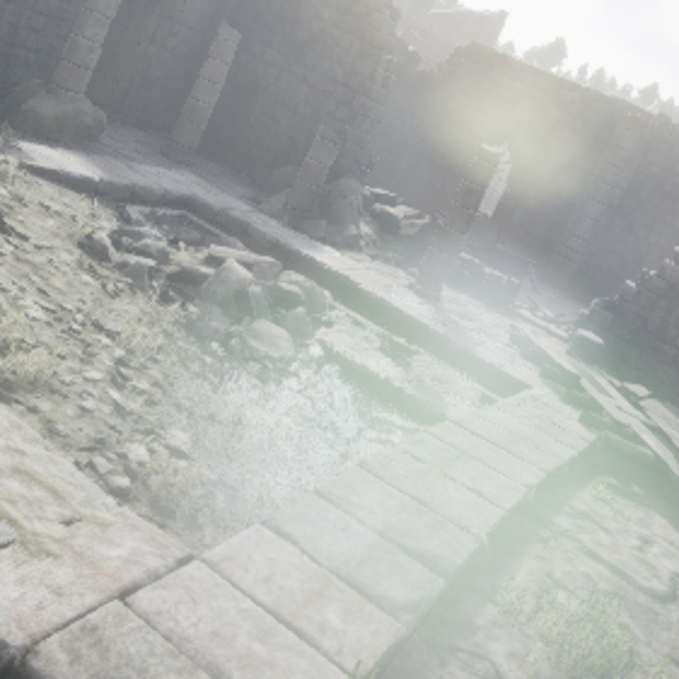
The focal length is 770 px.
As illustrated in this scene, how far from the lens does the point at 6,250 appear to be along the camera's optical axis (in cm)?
880

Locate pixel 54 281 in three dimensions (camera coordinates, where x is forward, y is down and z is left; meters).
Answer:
(8.78, -0.69, 2.82)

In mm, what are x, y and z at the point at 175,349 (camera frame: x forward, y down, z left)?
(8897, 22, 1640)

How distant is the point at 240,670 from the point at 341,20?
58.6 ft

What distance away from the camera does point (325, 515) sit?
607cm

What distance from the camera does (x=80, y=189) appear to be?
12578 millimetres

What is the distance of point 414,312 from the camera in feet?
41.8

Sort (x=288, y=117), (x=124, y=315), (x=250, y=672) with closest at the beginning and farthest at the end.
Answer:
(x=250, y=672), (x=124, y=315), (x=288, y=117)

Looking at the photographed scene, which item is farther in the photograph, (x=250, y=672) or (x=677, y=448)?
(x=677, y=448)

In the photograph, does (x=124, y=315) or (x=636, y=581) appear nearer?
(x=636, y=581)

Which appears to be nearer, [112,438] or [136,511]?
[136,511]

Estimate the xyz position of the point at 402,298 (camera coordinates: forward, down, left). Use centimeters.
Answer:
(1334, -75, -114)

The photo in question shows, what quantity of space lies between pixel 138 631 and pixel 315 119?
16976mm

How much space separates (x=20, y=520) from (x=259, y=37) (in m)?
18.1

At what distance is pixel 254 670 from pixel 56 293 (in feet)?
16.9

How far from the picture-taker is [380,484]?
22.1ft

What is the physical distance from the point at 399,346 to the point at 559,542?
5499 mm

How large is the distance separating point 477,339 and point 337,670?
8.82 m

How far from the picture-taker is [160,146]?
19.4 meters

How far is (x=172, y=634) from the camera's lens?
4571mm

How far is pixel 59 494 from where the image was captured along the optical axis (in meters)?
5.23

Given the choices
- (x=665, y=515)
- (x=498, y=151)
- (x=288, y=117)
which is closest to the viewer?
(x=665, y=515)

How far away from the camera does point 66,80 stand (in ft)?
49.4
